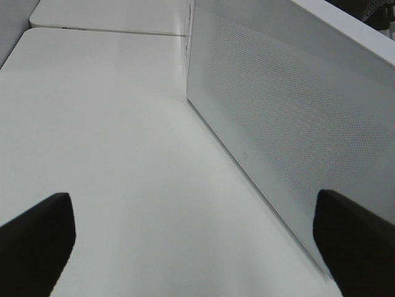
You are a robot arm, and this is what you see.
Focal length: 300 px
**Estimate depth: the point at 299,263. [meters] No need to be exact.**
0.37 m

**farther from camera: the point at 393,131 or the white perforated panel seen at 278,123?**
The white perforated panel seen at 278,123

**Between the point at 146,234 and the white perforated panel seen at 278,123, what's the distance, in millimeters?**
211 mm

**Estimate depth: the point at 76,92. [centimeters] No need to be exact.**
55 cm

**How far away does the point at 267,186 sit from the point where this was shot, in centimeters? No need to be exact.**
42 cm

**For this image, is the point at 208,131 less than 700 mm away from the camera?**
Yes

